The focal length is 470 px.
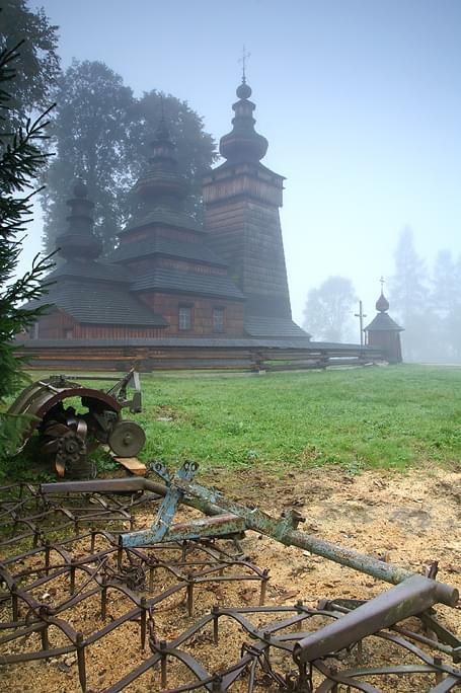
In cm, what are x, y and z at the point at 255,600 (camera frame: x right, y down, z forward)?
(16, 160, 294)

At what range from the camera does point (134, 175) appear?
44.4m

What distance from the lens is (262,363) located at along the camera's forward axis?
21.7 metres

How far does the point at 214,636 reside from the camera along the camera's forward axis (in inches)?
96.8

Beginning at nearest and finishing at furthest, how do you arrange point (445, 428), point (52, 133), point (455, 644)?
1. point (455, 644)
2. point (445, 428)
3. point (52, 133)

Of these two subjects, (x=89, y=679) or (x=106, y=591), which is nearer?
(x=89, y=679)

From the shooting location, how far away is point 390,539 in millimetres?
3957

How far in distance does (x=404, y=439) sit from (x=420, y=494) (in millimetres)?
2323

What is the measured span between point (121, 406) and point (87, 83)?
1869 inches

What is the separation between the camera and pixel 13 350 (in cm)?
323

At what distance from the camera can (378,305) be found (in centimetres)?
3894

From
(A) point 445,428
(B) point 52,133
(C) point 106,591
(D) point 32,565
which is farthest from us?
(B) point 52,133

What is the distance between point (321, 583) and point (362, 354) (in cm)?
2952

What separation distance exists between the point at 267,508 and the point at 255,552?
1.06 metres

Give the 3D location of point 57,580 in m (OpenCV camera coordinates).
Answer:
(-1.19, 1.60, 3.20)

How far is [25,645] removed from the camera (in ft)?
8.03

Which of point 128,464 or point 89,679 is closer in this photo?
point 89,679

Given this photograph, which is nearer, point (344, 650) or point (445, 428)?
point (344, 650)

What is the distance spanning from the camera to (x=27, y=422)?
279 centimetres

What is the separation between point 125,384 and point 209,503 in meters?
3.67

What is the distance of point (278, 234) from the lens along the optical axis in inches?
1366

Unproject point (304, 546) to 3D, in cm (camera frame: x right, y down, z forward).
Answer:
(44, 119, 278)

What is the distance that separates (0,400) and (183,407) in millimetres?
6475
